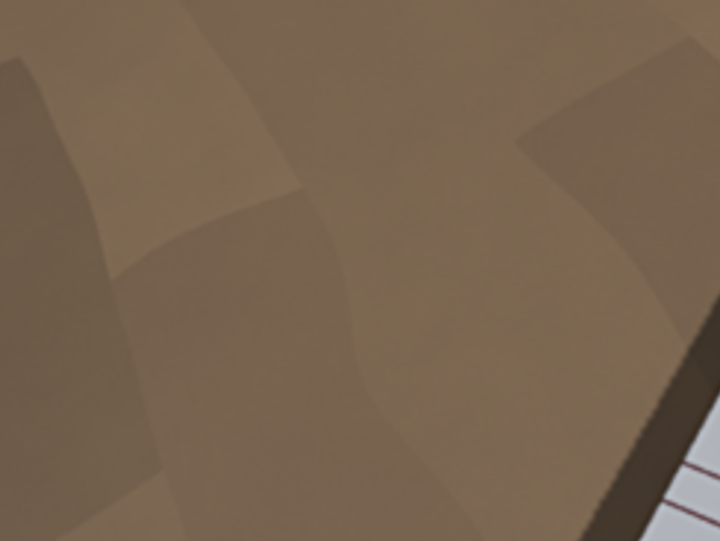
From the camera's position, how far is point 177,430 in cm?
15.9

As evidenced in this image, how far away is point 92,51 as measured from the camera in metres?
0.227

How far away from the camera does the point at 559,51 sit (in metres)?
0.184

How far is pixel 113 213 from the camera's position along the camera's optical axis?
7.62 inches

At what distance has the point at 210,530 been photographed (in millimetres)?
146

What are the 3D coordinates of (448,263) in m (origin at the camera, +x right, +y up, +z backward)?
(0.013, 0.001, -0.163)

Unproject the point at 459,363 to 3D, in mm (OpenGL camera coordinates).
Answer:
(14, -13, -150)

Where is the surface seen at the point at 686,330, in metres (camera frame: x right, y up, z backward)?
(0.044, -0.008, -0.142)

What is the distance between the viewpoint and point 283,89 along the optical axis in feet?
0.658

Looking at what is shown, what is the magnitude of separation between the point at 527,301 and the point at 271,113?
0.221 ft

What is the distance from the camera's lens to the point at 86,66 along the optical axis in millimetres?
225

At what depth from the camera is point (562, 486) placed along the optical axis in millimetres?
134

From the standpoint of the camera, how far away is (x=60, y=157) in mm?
208
